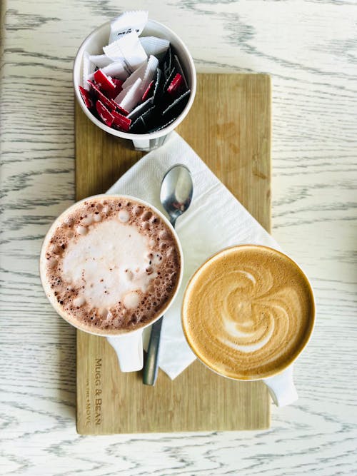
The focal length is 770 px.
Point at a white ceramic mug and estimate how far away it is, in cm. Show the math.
Pixel: (120, 340)
Edges: (84, 198), (133, 371)
Apparent span = sqrt((133 - 84)**2 + (371 - 198)**2) = 180 px
Actual span ~ 11.1 cm
Distance = focal length * actual span / apparent span = 770 * 11.1 / 180 = 47.5 cm
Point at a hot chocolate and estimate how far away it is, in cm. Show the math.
Pixel: (109, 264)
Edges: (42, 277), (179, 252)
Apparent span = sqrt((179 - 42)**2 + (277 - 252)**2) = 139 px
Actual span ~ 8.3 cm
Distance = focal length * actual span / apparent span = 770 * 8.3 / 139 = 46.0 cm
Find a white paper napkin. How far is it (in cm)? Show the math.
Pixel: (190, 228)
Edges: (178, 134), (193, 359)
Apparent span = sqrt((193 - 178)**2 + (359 - 134)**2) = 225 px
Actual span ~ 14.2 cm
Distance = focal length * actual span / apparent span = 770 * 14.2 / 225 = 48.6 cm
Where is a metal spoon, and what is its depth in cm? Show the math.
Pixel: (175, 209)
Edges: (147, 385), (179, 164)
Apparent span = sqrt((179 - 147)**2 + (385 - 164)**2) = 223 px
Actual span ~ 13.9 cm
Distance = focal length * actual span / apparent span = 770 * 13.9 / 223 = 48.0 cm
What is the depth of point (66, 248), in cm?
45.3
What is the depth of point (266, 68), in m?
0.504
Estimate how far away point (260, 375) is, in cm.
45.7
